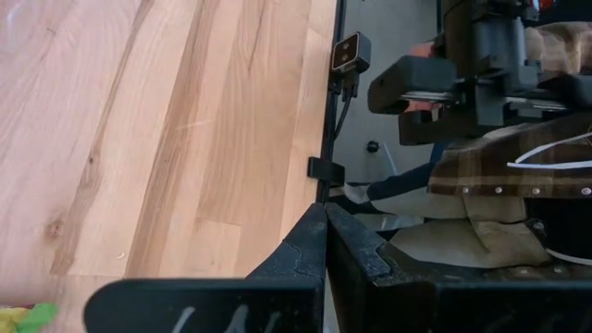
**Question:** If I drew a straight line from the spot at pixel x=126, y=240 to the spot at pixel x=366, y=254, how long would it be?
a) 35 centimetres
b) 23 centimetres
c) 10 centimetres
d) 16 centimetres
**Answer:** b) 23 centimetres

**Question:** How far is the spot at pixel x=242, y=231 away from the spot at pixel x=309, y=104?
a) 35 centimetres
b) 18 centimetres
c) 69 centimetres
d) 9 centimetres
**Answer:** b) 18 centimetres

**Question:** What's the range from the camera to the spot at pixel x=147, y=111?
a) 6 centimetres
b) 12 centimetres
c) 27 centimetres
**Answer:** c) 27 centimetres

**Question:** Which is closer to the camera if you compare the spot at pixel x=126, y=240 and the spot at pixel x=309, y=104?
a) the spot at pixel x=126, y=240
b) the spot at pixel x=309, y=104
**Answer:** a) the spot at pixel x=126, y=240

**Question:** What's the z-distance of the spot at pixel x=242, y=231 from the camera?
a) 18 centimetres
b) 30 centimetres
c) 51 centimetres
**Answer:** b) 30 centimetres

**Question:** how far away is the spot at pixel x=289, y=270 from the camera in this shot
a) 23 centimetres
b) 12 centimetres
c) 3 centimetres
d) 6 centimetres
**Answer:** d) 6 centimetres

**Question:** What depth does the camera see the spot at pixel x=336, y=81 at?
a) 41 centimetres
b) 14 centimetres
c) 71 centimetres
d) 24 centimetres
**Answer:** a) 41 centimetres

